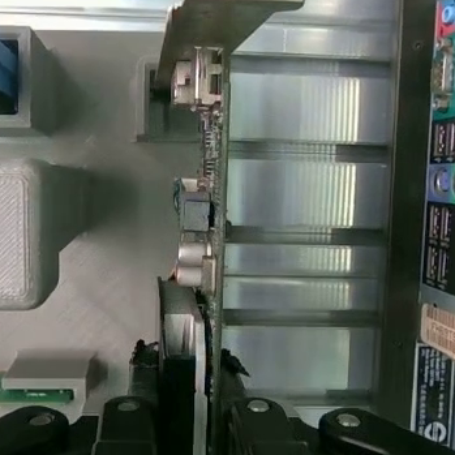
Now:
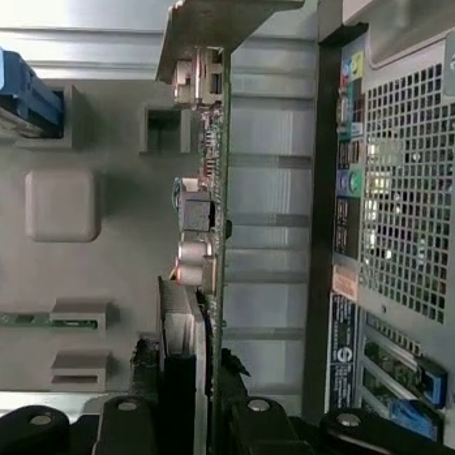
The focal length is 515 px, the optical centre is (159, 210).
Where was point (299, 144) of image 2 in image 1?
[369, 126]
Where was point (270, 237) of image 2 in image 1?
[323, 261]
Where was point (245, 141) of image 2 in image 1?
[287, 122]
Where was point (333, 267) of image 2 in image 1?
[421, 308]
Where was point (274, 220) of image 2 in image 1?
[328, 237]
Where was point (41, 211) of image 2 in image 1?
out of view
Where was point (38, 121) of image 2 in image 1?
out of view
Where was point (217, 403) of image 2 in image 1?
on the gripper
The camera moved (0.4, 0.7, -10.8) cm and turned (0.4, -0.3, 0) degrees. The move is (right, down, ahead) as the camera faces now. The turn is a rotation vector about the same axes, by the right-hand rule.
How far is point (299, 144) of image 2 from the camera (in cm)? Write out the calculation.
Same point in image 1: (369, 126)
Lens distortion: small
With the camera's turn undone = (369, 126) rotated by (-0.4, 0.3, 0) degrees = (372, 130)
Parallax in x = 372 - 299 = 73 px
Pixels from centre = 372 - 159 = 213 px
Depth = (focal length · move right - pixels from centre · move ahead) / parallax = (515 · 0.4 - 213 · (-10.8)) / 73 = (206 - (-2300.4)) / 73 = 2506.4 / 73 = 34.3 cm
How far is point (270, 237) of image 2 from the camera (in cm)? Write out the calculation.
Same point in image 1: (323, 261)
Lens distortion: small
With the camera's turn undone = (323, 261) rotated by (-0.4, 0.3, 0) degrees = (326, 265)
Parallax in x = 326 - 270 = 56 px
Pixels from centre = 326 - 159 = 167 px
Depth = (focal length · move right - pixels from centre · move ahead) / parallax = (515 · 0.4 - 167 · (-10.8)) / 56 = (206 - (-1803.6)) / 56 = 2009.6 / 56 = 35.9 cm
